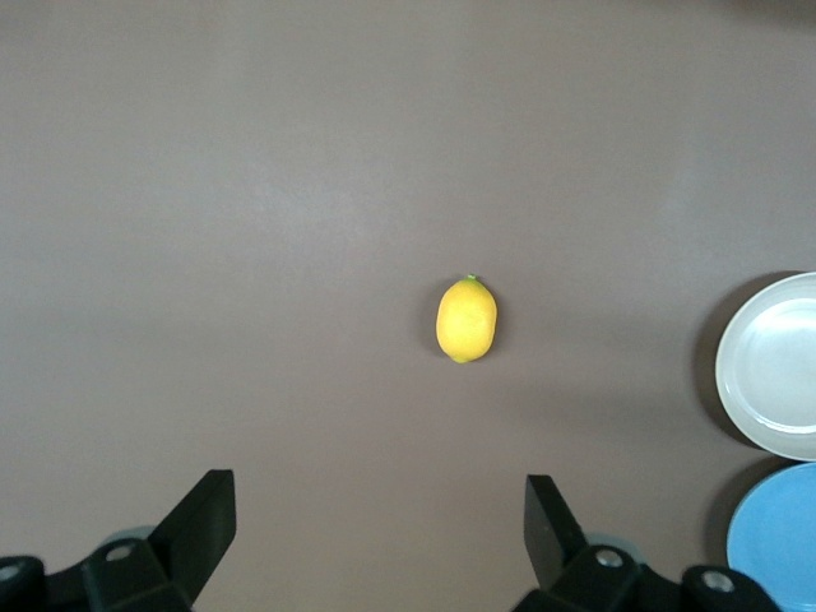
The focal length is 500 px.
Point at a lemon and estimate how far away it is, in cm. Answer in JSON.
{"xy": [466, 319], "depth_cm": 50.5}
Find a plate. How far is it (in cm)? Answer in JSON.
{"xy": [766, 353], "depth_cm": 52.1}
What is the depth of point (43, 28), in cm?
57.7
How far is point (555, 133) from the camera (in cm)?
53.1
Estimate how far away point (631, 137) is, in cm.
52.3
